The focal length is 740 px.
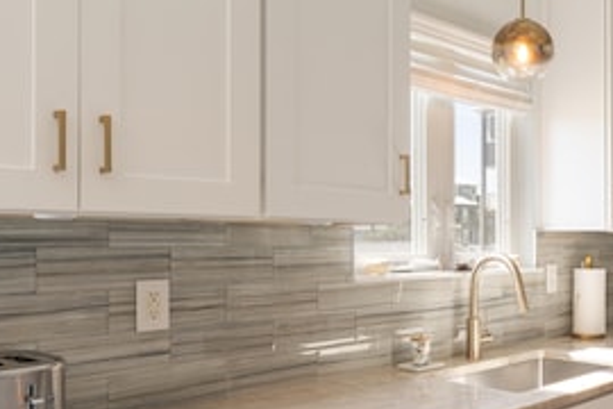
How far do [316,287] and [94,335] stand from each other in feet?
2.06

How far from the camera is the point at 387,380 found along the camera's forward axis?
210 cm

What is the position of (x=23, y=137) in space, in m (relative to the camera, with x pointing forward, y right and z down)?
(1.38, -0.46, -0.11)

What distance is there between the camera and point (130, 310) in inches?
72.3

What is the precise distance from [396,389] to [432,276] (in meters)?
0.57

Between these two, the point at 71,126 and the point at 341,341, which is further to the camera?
the point at 341,341

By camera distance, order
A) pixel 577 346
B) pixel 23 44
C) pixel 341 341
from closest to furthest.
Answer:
pixel 23 44
pixel 341 341
pixel 577 346

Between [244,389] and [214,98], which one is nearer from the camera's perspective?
[214,98]

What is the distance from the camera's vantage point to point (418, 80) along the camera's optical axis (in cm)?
244

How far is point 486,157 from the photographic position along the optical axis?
9.31 ft

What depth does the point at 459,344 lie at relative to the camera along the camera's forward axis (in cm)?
252

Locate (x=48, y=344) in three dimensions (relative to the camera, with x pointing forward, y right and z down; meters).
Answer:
(1.72, -0.53, 0.30)

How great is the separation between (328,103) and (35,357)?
82 centimetres

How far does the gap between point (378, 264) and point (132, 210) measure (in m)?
1.06

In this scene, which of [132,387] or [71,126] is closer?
[71,126]

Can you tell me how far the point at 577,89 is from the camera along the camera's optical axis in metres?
2.81

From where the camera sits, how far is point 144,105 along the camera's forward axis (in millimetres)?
1519

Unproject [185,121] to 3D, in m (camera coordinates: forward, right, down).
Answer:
(1.57, -0.23, -0.16)

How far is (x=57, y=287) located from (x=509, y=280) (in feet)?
5.44

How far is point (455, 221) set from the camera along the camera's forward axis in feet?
8.74

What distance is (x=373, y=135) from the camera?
1.89 meters

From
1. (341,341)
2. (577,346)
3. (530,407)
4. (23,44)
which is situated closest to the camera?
(23,44)

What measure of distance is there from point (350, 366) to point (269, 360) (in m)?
0.30
